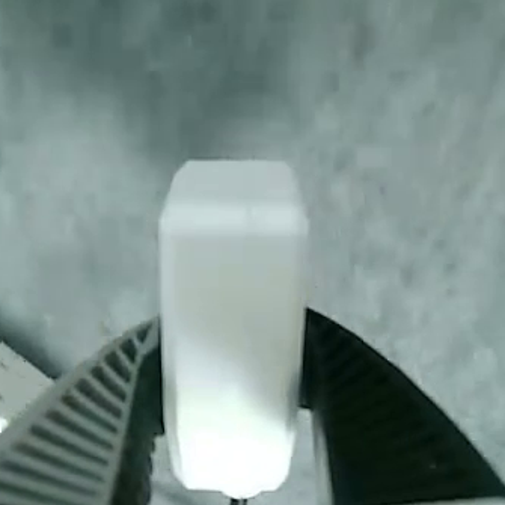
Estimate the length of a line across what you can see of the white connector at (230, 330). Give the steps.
Real span ≈ 2.2 cm
Edge pixels: (160, 330), (303, 330)
Span in the image = 303 - 160 = 143 px
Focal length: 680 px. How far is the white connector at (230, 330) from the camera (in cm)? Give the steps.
Depth = focal length * real span / span in the image = 680 * 2.2 / 143 = 10.5 cm
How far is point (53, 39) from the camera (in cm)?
16.9
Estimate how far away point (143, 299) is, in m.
0.196
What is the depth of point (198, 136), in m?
0.179
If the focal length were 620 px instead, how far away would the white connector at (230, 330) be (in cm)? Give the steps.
Depth = focal length * real span / span in the image = 620 * 2.2 / 143 = 9.5 cm
